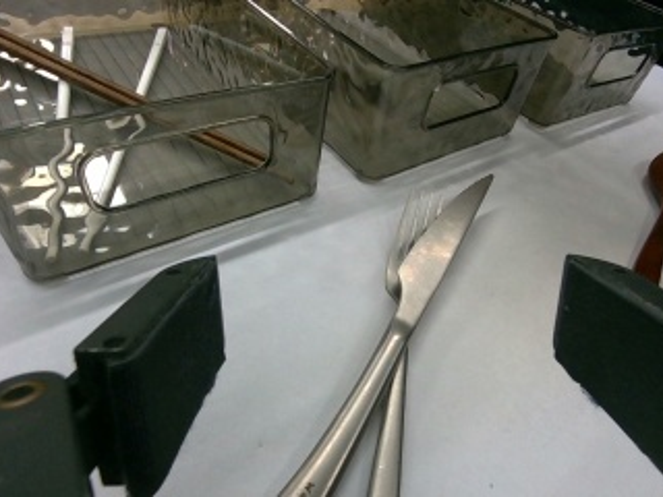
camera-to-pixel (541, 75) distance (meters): 0.34
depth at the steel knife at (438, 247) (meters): 0.22
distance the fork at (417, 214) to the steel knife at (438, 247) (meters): 0.05
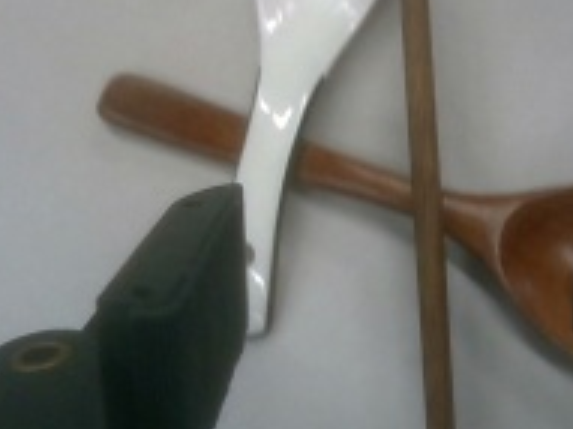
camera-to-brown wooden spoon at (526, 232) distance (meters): 0.14
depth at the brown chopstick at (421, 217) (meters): 0.14
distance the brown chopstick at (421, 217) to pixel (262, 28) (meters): 0.07
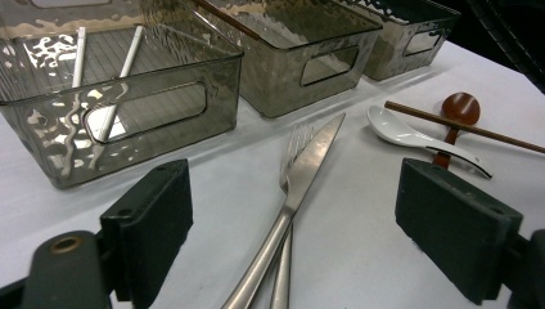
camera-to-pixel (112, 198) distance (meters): 0.20
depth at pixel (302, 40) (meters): 0.42
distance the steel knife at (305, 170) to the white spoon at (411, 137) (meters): 0.13
